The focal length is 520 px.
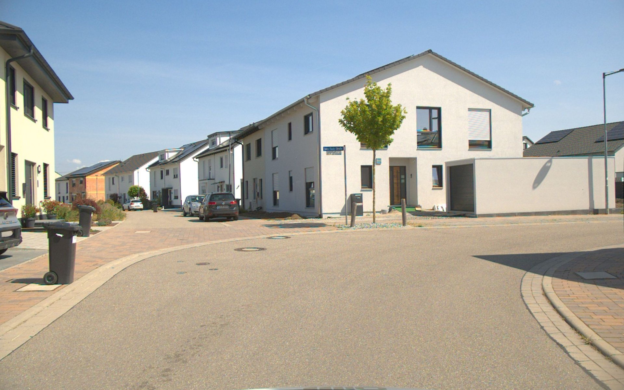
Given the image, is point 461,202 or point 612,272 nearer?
point 612,272

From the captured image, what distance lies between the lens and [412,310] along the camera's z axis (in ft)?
22.4

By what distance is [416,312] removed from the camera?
6.60 meters

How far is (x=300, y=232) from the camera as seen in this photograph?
17.8 metres

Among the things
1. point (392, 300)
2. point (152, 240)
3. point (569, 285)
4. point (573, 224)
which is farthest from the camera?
point (573, 224)

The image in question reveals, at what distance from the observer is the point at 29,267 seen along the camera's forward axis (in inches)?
398

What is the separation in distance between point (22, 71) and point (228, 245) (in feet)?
36.5

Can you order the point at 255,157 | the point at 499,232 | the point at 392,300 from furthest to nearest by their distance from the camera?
1. the point at 255,157
2. the point at 499,232
3. the point at 392,300

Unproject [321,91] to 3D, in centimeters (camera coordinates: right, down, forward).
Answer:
(23, -487, 2662)

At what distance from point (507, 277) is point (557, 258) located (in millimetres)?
3066

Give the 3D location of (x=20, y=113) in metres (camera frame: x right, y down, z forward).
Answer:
(-10.63, -2.68, 18.84)

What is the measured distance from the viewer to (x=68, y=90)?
2464cm

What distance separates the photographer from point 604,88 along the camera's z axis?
25.0 metres

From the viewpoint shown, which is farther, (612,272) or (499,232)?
(499,232)

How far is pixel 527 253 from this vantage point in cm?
1237

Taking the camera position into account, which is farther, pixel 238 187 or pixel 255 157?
pixel 238 187

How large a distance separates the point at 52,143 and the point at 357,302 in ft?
73.3

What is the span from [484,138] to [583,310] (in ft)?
82.1

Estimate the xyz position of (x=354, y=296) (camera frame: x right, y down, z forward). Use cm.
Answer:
(54, 144, 757)

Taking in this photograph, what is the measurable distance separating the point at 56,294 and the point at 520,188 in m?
21.5

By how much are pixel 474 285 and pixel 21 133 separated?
1703cm

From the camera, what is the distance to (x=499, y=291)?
26.2 feet

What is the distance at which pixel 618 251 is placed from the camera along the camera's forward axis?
12.2m
